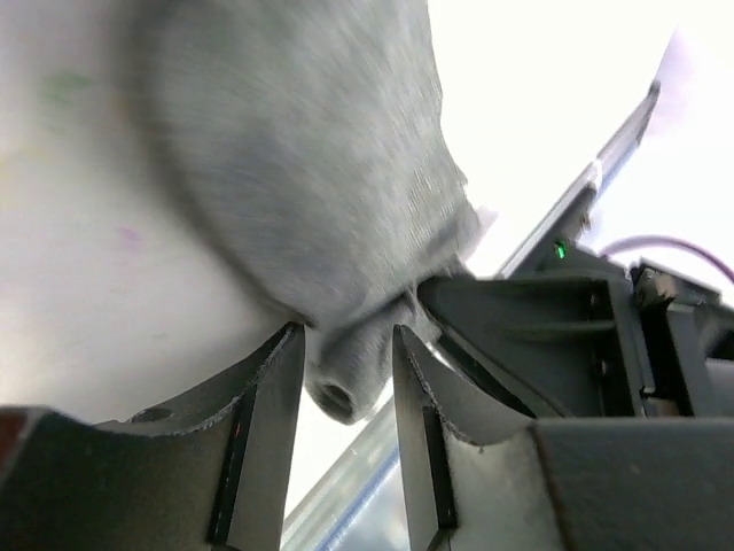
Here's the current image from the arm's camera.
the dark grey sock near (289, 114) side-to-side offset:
Left by 1.2 centimeters.
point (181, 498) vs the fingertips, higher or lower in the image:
Lower.
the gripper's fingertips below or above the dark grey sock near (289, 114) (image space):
Below.
